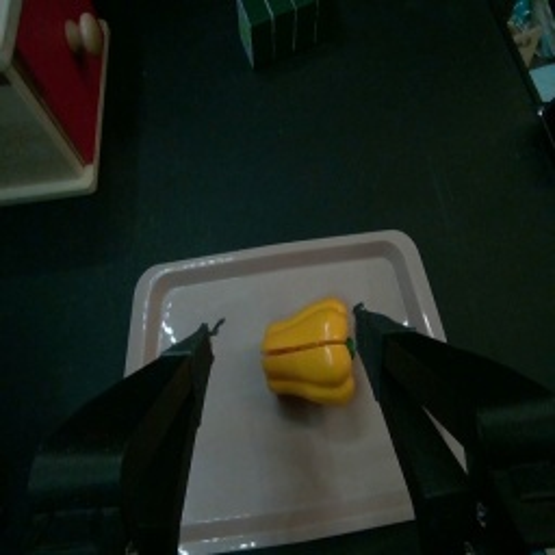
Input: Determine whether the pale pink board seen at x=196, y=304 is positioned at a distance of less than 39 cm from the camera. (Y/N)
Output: Y.
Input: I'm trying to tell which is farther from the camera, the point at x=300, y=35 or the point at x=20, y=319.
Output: point at x=300, y=35
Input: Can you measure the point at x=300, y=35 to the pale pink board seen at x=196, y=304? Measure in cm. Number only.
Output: 22.1
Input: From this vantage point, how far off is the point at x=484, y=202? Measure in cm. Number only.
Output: 28.3
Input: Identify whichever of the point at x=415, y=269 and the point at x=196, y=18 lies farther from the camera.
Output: point at x=196, y=18
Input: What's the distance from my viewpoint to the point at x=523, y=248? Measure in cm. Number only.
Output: 27.0
